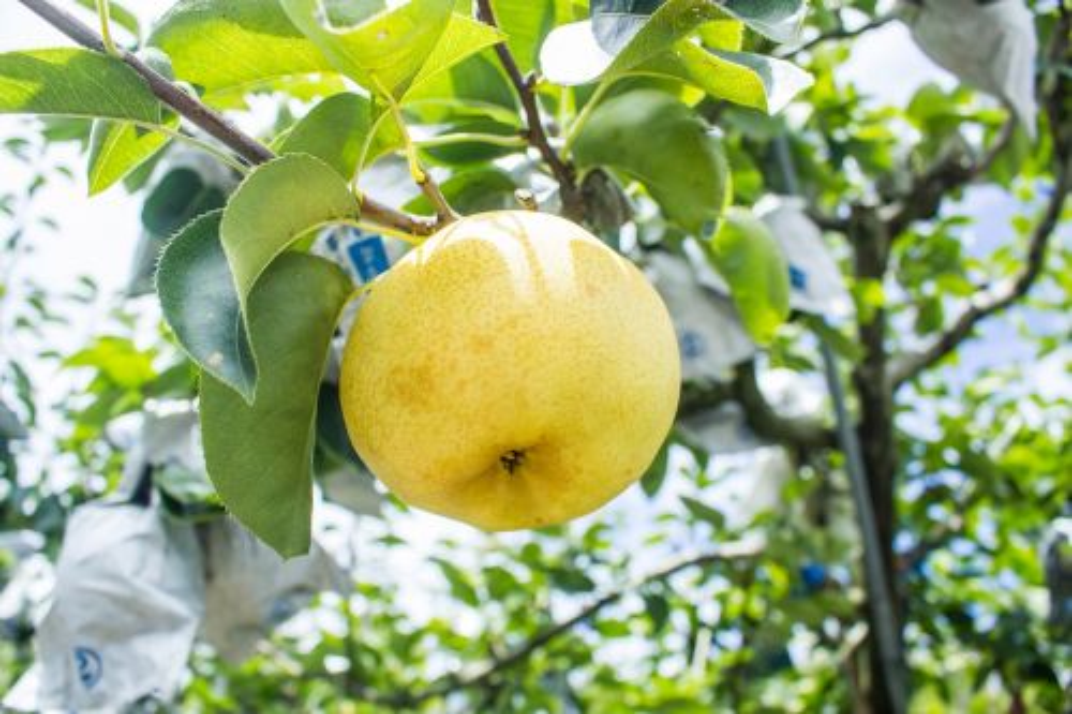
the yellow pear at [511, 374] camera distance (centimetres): 43.2
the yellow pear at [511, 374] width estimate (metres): 0.091
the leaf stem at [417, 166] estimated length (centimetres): 5.0
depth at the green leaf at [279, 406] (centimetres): 47.8
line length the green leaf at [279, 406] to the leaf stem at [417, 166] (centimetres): 8.3
